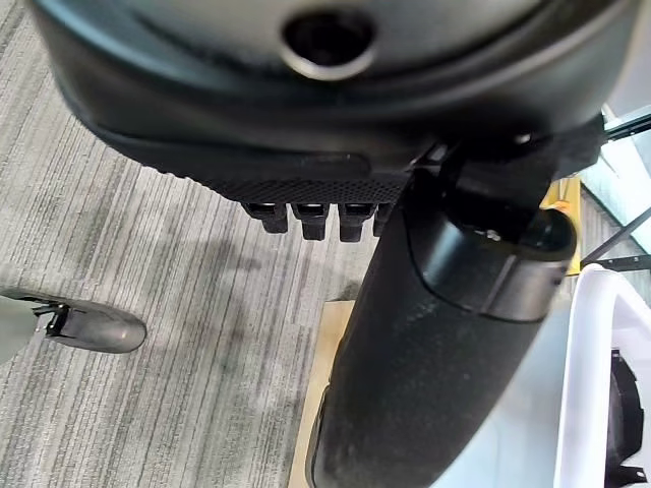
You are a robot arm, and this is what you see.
Checking: how far is the point at (294, 92) from my camera right now? In cm, please.

~4.9 centimetres

Depth-wise, the point at (500, 272) or the point at (51, 280): which comes first?

The point at (500, 272)

Is it the point at (316, 88) or the point at (37, 438) that's closer to the camera?

The point at (316, 88)

